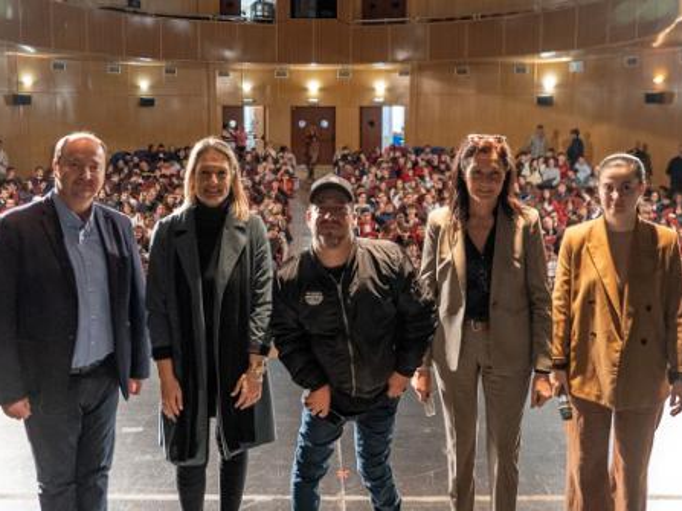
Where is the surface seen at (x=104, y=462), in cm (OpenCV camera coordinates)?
(-82, 72, 281)

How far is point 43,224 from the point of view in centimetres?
265

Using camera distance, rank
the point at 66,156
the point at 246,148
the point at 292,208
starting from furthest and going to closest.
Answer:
the point at 246,148, the point at 292,208, the point at 66,156

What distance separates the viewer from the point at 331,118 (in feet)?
76.2

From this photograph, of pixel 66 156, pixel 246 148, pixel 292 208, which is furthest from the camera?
pixel 246 148

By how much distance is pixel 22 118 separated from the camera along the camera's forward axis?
19.2 m

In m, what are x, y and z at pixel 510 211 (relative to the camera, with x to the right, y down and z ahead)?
(0.59, -0.16, 2.88)

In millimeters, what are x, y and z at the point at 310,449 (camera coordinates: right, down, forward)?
(-106, 673, 2830)

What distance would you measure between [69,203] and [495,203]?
4.84ft

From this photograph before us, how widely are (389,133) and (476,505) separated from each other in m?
20.6

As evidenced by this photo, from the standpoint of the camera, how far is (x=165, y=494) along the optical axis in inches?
144

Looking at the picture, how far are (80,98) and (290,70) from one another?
576 cm

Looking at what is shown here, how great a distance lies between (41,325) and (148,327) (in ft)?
1.14

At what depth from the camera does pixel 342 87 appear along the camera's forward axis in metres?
22.9

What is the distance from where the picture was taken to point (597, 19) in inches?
663

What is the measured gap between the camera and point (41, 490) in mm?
2708

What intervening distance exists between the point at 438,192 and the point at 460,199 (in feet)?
34.3

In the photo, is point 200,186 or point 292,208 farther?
point 292,208

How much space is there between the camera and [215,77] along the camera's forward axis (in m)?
22.0

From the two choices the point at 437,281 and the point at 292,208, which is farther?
the point at 292,208

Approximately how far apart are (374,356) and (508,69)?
19752 millimetres

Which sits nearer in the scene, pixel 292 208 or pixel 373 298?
pixel 373 298

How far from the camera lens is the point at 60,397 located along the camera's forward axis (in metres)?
2.65
